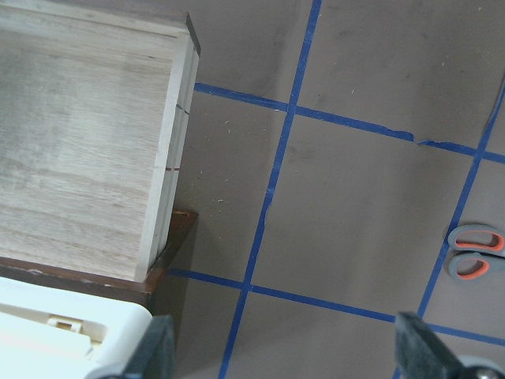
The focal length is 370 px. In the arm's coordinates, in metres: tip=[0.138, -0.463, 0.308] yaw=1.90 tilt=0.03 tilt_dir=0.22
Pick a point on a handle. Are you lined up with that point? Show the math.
Handle: at (493, 248)
Going straight down, the gripper lands at: (266, 205)
Gap right in the image ≈ 0.289 m
Gap up in the image ≈ -0.063 m
Image right, in the arm's axes = (cos(yaw), sin(yaw)) = (cos(1.90), sin(1.90)) = (-0.323, 0.946)
Image up, in the arm's axes = (-sin(yaw), cos(yaw)) = (-0.946, -0.323)
Move = gap right · image right + gap up · image up = 0.289 · (-0.323, 0.946) + (-0.063) · (-0.946, -0.323) = (-0.034, 0.294) m
Target = tip + move = (0.138, -0.463) + (-0.034, 0.294) = (0.104, -0.169) m
Distance to move = √((-0.034)² + 0.294²) = 0.296 m
Lined up (within 0.02 m)? 0.296 ≥ 0.02, so no
